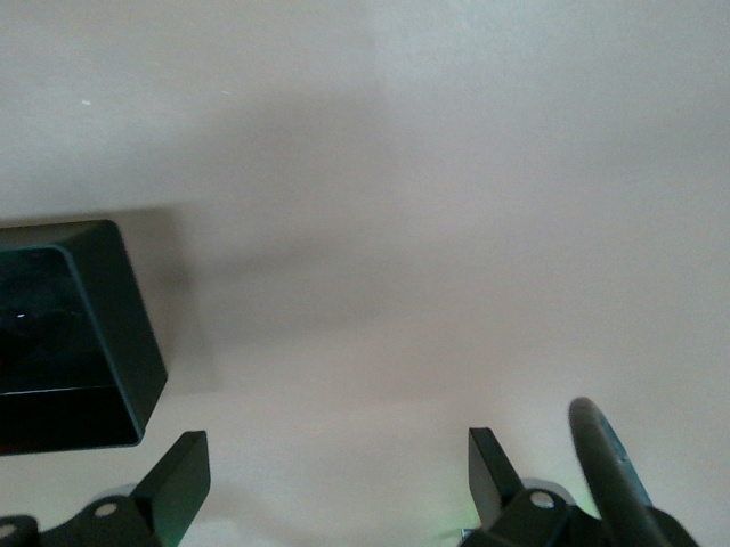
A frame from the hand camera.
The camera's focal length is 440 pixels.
From the viewpoint of this photo, the spot at pixel (89, 304) is 413 mm away.
From the viewpoint of this photo, the spot at pixel (282, 91) is 434 mm away.
From the viewpoint of this photo, the spot at pixel (22, 130) is 450 mm away.
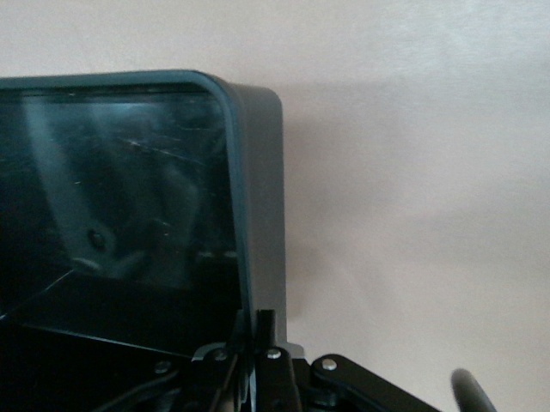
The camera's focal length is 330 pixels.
From the viewpoint of this photo, the spot at pixel (371, 245) is 255 mm away.
From the viewpoint of this photo, the spot at pixel (362, 181) is 241 mm away.
From the viewpoint of this photo, the spot at pixel (516, 208) is 228 mm away.
